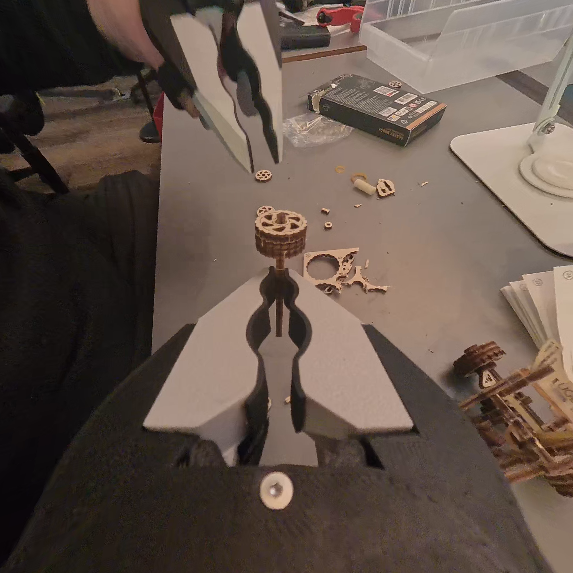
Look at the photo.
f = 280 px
**Question:** From the camera's point of view, is the plastic bag at (314, 130) or the grey table at (415, 271) farther away?
**Answer:** plastic bag

**Question:** From the camera's point of view, is the toothed wooden wheel at (280, 233) or the black box at (379, 109) farther away?
**Answer:** black box

**Question:** From the camera's point of view, is the point at (449, 130) or the cut-out wooden offcut at (336, 271) farther away?
**Answer:** point at (449, 130)

**Question:** From the camera's point of view, is the point at (108, 437) or the point at (317, 320) farther away?
**Answer:** point at (317, 320)

**Question:** From the camera's point of view, is the point at (142, 355) or the point at (142, 197) farther away?
**Answer:** point at (142, 197)

**Question:** From the camera's point of view, is the point at (54, 146) or the point at (142, 435) farther away?
**Answer:** point at (54, 146)

**Question:** How far is the plastic bag at (314, 130) located from the point at (142, 197), in cm?
**Answer:** 26.5

**Question:** How far is it from the toothed wooden wheel at (280, 233) over to the black box at (379, 109), in cm?
**Answer:** 39.9

